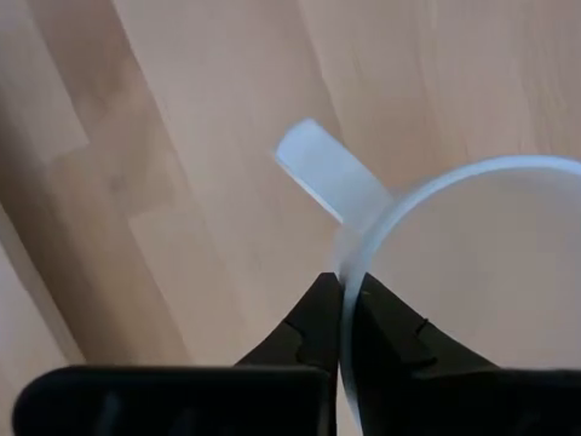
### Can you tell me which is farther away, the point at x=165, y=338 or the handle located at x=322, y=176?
The point at x=165, y=338 is the more distant one.

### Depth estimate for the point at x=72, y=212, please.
Depth: 248mm.

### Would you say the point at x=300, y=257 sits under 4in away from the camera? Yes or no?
No.

